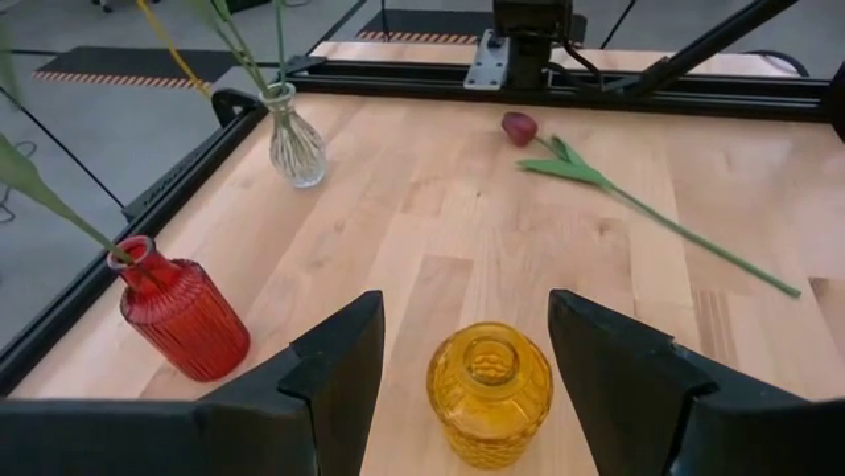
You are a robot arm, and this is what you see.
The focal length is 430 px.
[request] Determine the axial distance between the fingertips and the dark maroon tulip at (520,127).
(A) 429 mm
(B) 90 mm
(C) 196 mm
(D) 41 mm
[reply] A
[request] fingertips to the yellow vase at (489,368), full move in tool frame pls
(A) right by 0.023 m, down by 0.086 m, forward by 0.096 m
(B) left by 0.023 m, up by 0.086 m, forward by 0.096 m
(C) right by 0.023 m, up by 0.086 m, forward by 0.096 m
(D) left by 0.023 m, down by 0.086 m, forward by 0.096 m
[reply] A
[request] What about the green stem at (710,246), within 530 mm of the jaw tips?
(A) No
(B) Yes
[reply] B
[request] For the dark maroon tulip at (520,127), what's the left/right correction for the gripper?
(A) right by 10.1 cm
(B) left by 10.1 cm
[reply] A
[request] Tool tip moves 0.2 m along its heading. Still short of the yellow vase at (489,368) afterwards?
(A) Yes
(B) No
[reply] B
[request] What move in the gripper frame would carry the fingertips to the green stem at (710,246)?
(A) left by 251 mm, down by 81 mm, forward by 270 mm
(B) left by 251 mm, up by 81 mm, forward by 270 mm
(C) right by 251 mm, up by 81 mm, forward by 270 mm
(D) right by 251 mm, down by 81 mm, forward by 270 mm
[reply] D
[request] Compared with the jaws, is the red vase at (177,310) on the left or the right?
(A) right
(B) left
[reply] B
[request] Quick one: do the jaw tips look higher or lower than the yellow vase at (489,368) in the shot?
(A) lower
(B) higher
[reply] B
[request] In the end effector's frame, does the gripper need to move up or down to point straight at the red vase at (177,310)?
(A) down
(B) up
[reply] A
